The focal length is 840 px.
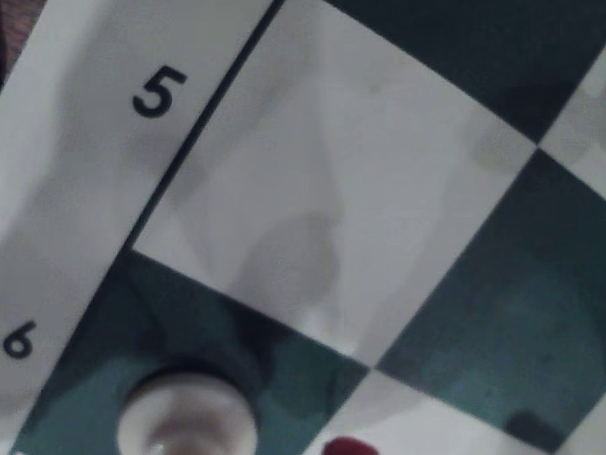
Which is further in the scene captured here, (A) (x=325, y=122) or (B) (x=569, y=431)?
(B) (x=569, y=431)

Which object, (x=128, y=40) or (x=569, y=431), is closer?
(x=128, y=40)

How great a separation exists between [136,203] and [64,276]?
1.3cm

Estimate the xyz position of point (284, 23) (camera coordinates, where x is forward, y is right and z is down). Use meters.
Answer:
(0.090, -0.002, -0.023)

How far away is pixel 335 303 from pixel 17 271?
40 mm

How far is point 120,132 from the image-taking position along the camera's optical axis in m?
0.093

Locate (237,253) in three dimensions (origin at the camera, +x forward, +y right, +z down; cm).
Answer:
(10.2, -0.8, 0.3)

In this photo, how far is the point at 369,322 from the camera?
0.108m

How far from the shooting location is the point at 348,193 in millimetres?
100

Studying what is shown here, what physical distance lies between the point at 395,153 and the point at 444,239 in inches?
0.53

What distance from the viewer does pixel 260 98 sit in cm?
9.3

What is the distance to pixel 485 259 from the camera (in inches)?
4.19

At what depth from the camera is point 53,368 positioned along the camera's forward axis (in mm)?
105

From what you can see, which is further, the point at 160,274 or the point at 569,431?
the point at 569,431

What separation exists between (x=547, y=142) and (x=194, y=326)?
5.1 centimetres

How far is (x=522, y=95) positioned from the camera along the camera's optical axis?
97 millimetres

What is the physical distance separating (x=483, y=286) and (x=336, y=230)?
2.2 cm

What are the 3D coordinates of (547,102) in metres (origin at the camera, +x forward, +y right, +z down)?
(0.098, 0.030, -0.016)

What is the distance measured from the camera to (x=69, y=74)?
0.089 m

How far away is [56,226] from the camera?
9.7 centimetres

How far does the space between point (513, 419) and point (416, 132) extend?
0.049 meters
